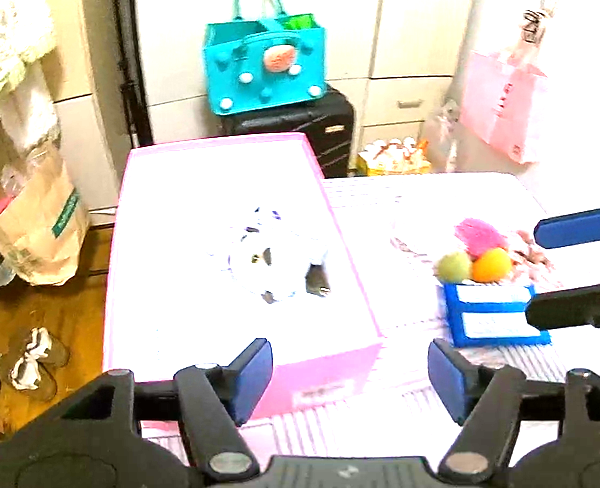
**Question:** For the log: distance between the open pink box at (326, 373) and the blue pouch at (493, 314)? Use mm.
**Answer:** 230

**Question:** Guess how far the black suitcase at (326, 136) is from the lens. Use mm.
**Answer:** 1064

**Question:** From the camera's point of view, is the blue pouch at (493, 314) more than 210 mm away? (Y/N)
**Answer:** Y

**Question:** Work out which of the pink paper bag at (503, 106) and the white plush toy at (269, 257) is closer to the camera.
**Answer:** white plush toy

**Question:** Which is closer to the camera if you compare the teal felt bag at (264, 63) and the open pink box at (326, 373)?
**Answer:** open pink box

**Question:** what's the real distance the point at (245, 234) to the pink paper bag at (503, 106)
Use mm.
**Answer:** 963

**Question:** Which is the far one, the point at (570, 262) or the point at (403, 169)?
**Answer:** point at (403, 169)

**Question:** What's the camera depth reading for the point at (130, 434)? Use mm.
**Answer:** 66

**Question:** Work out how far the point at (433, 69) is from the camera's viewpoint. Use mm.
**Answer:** 1273

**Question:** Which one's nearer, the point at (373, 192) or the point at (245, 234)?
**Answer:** point at (245, 234)

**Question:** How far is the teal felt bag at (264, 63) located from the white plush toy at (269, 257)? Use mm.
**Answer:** 687

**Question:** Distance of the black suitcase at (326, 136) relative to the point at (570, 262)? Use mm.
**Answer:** 732

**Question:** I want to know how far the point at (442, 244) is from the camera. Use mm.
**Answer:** 453

